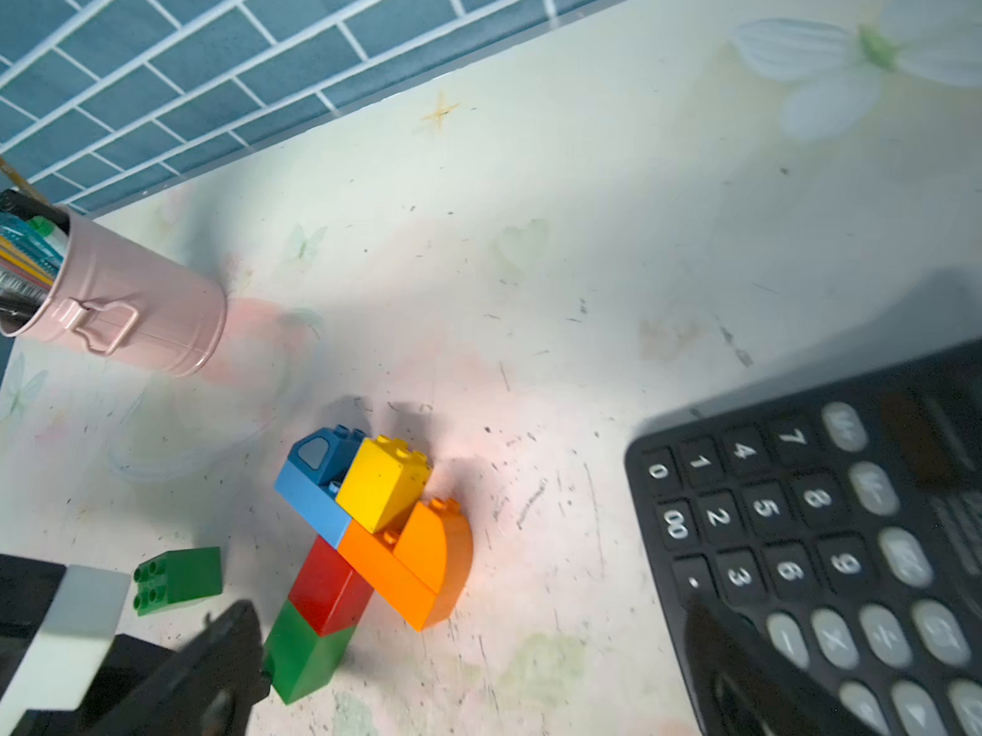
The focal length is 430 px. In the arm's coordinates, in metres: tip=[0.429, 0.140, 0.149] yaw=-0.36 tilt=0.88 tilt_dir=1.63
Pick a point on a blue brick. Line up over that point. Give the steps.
Blue brick: pixel (313, 61)
Where the gripper would land: (589, 564)
Error right in the picture ≈ -0.199 m
Error up in the picture ≈ 0.375 m
Picture right, in the arm's axes = (cos(yaw), sin(yaw)) = (cos(-0.36), sin(-0.36)) = (0.936, -0.352)
Picture up, in the arm's axes = (-sin(yaw), cos(yaw)) = (0.352, 0.936)
Move = error right × picture right + error up × picture up = -0.199 × (0.936, -0.352) + 0.375 × (0.352, 0.936) = (-0.054, 0.421) m
New position = tip + move = (0.429, 0.140) + (-0.054, 0.421) = (0.375, 0.561) m
Distance to move = √((-0.054)² + 0.421²) = 0.424 m
Lined up before moving (within 0.02 m)? 0.424 ≥ 0.02, so no
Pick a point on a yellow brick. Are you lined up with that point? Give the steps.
Yellow brick: pixel (389, 473)
Where the gripper would land: (589, 564)
Error right in the picture ≈ -0.099 m
Error up in the picture ≈ 0.041 m
Picture right, in the arm's axes = (cos(yaw), sin(yaw)) = (cos(-0.36), sin(-0.36)) = (0.936, -0.352)
Picture up, in the arm's axes = (-sin(yaw), cos(yaw)) = (0.352, 0.936)
Move = error right × picture right + error up × picture up = -0.099 × (0.936, -0.352) + 0.041 × (0.352, 0.936) = (-0.078, 0.073) m
New position = tip + move = (0.429, 0.140) + (-0.078, 0.073) = (0.351, 0.213) m
Distance to move = √((-0.078)² + 0.073²) = 0.107 m
Lined up (within 0.02 m)? 0.107 ≥ 0.02, so no
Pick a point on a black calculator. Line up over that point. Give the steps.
Black calculator: pixel (858, 507)
Where the gripper would land: (589, 564)
Error right in the picture ≈ 0.105 m
Error up in the picture ≈ 0.025 m
Picture right, in the arm's axes = (cos(yaw), sin(yaw)) = (cos(-0.36), sin(-0.36)) = (0.936, -0.352)
Picture up, in the arm's axes = (-sin(yaw), cos(yaw)) = (0.352, 0.936)
Move = error right × picture right + error up × picture up = 0.105 × (0.936, -0.352) + 0.025 × (0.352, 0.936) = (0.107, -0.014) m
New position = tip + move = (0.429, 0.140) + (0.107, -0.014) = (0.536, 0.126) m
Distance to move = √(0.107² + (-0.014)²) = 0.108 m
Lined up before moving (within 0.02 m)? 0.108 ≥ 0.02, so no
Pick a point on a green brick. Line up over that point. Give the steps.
Green brick: pixel (182, 575)
Where the gripper would land: (589, 564)
Error right in the picture ≈ -0.272 m
Error up in the picture ≈ -0.018 m
Picture right, in the arm's axes = (cos(yaw), sin(yaw)) = (cos(-0.36), sin(-0.36)) = (0.936, -0.352)
Picture up, in the arm's axes = (-sin(yaw), cos(yaw)) = (0.352, 0.936)
Move = error right × picture right + error up × picture up = -0.272 × (0.936, -0.352) + (-0.018) × (0.352, 0.936) = (-0.261, 0.079) m
New position = tip + move = (0.429, 0.140) + (-0.261, 0.079) = (0.168, 0.219) m
Distance to move = √((-0.261)² + 0.079²) = 0.273 m
Lined up before moving (within 0.02 m)? 0.273 ≥ 0.02, so no
